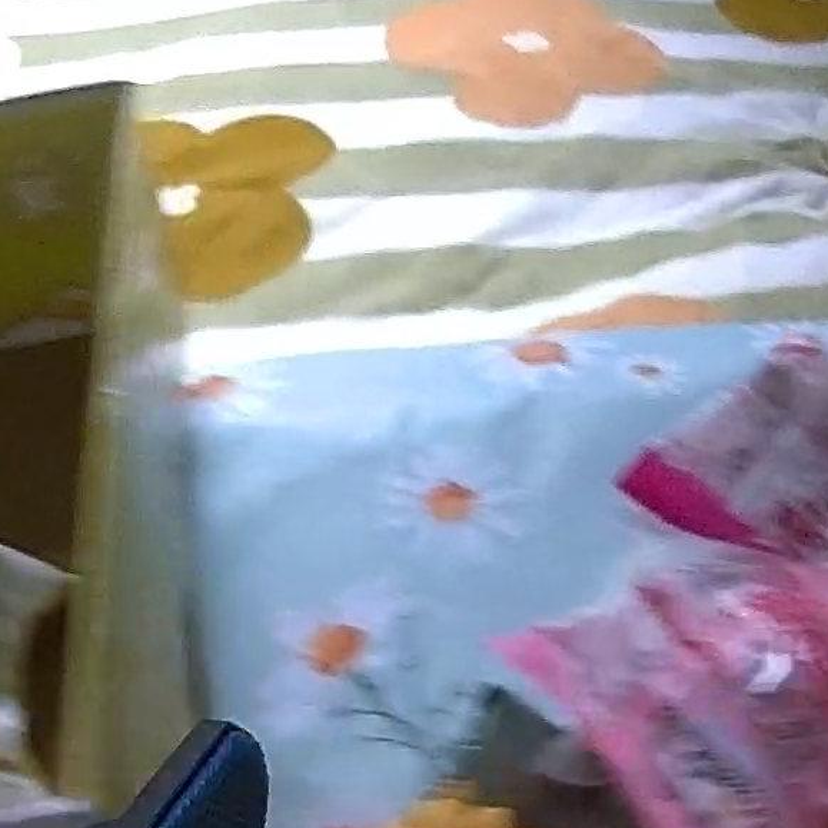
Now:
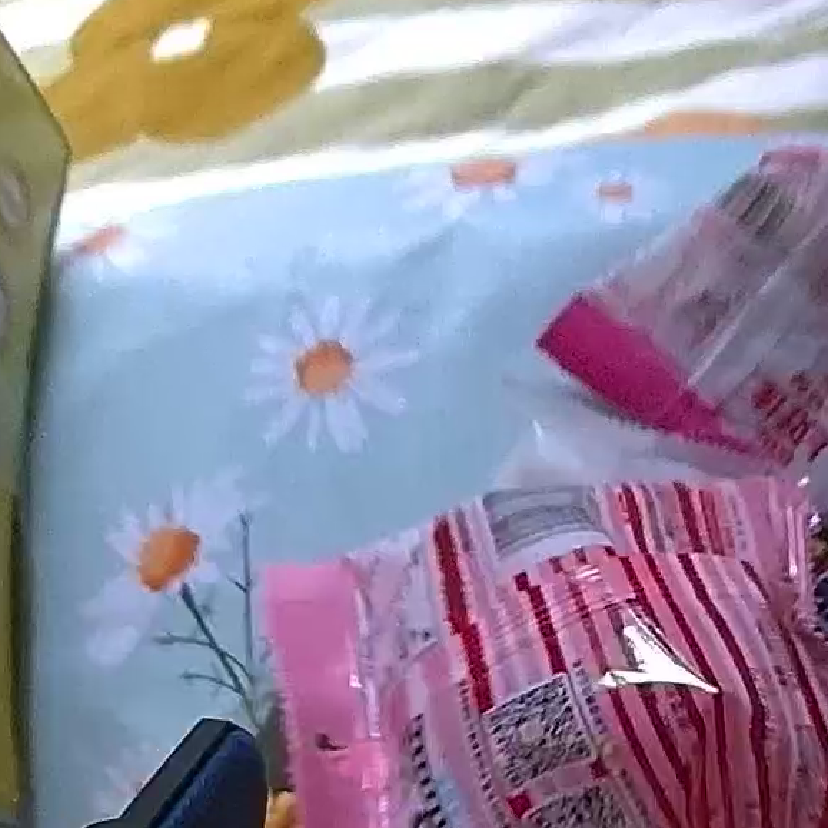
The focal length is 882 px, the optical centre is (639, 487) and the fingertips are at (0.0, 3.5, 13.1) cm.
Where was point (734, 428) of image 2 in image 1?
[763, 538]
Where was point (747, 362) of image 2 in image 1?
[772, 493]
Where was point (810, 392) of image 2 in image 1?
[815, 512]
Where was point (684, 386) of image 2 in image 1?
[728, 511]
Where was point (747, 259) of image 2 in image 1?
[770, 422]
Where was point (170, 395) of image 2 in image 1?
[315, 520]
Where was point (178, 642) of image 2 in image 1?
[353, 713]
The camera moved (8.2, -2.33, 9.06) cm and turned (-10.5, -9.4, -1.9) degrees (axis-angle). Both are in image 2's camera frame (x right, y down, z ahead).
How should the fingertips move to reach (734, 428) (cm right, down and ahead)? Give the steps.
In image 1: (763, 538)
Lens distortion: small
Corrected for the turn = (763, 538) rotated by (10.5, 9.4, 1.9) degrees = (918, 381)
Disparity in x = 918 - 734 = 184 px
Pixels from centre = 918 - 639 = 279 px
Depth = (focal length · move right - pixels from centre · move ahead) / disparity = (882 · 8.2 - 279 · 9.06) / 184 = (7232.4 - 2527.74) / 184 = 4704.66 / 184 = 25.6 cm
Right of the camera = (x - centre x) · depth / focal length = (734 - 639) · 25.6 / 882 = 2.8 cm
Down from the camera = (y - centre y) · depth / focal length = (428 - 487) · 25.6 / 882 = -1.7 cm
From the fingertips = (right, down, depth) - fingertips = (2.8, -1.7, 25.6) - (0.0, 3.5, 13.1) = (2.8, -5.2, 12.5) cm
Between the fingers? no
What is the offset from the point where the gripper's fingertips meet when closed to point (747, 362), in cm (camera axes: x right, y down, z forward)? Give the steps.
In image 1: (772, 493)
Lens distortion: small
Corrected for the turn = (772, 493) rotated by (10.5, 9.4, 1.9) degrees = (931, 334)
Disparity in x = 931 - 747 = 184 px
Pixels from centre = 931 - 639 = 292 px
Depth = (focal length · move right - pixels from centre · move ahead) / disparity = (882 · 8.2 - 292 · 9.06) / 184 = (7232.4 - 2645.52) / 184 = 4586.88 / 184 = 24.9 cm
Right of the camera = (x - centre x) · depth / focal length = (747 - 639) · 24.9 / 882 = 3.0 cm
Down from the camera = (y - centre y) · depth / focal length = (362 - 487) · 24.9 / 882 = -3.5 cm
From the fingertips = (right, down, depth) - fingertips = (3.0, -3.5, 24.9) - (0.0, 3.5, 13.1) = (3.0, -7.0, 11.8) cm
Between the fingers? no
